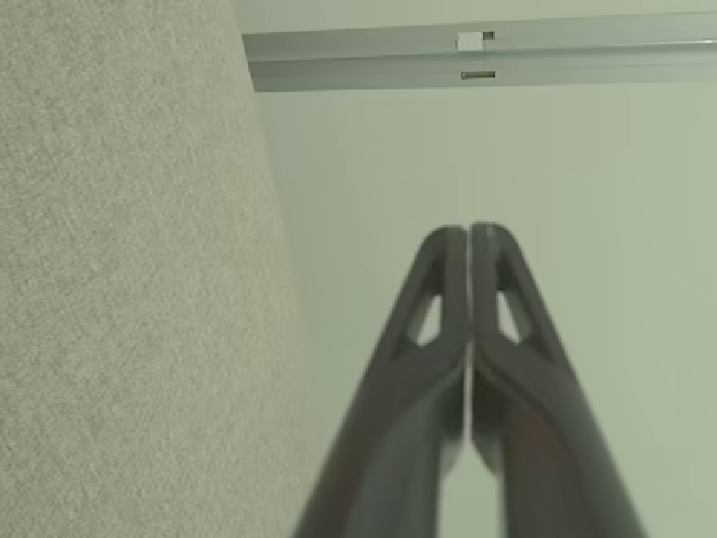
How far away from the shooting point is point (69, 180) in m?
0.248

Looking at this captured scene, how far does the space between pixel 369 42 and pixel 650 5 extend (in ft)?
0.908

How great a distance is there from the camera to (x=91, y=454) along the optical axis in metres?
0.265

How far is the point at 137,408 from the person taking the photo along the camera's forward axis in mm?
293

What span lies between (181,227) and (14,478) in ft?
0.404

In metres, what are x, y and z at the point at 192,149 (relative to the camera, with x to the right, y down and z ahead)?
(-0.071, -0.053, 0.333)

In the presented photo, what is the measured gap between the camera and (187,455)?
334 mm

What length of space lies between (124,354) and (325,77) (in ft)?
1.814

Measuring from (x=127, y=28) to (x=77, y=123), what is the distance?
5.0 cm

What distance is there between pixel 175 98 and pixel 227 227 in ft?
0.255

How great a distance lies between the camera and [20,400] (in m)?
0.230

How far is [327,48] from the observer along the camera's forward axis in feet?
2.485

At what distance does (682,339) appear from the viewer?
90.5 cm

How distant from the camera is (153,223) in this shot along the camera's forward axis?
0.301 metres

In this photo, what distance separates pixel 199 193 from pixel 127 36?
0.082m

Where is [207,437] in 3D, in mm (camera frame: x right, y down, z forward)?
(-66, 75, 352)

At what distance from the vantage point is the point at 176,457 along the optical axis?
0.323m

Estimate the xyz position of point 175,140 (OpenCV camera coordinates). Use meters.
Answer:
(-0.075, -0.054, 0.315)
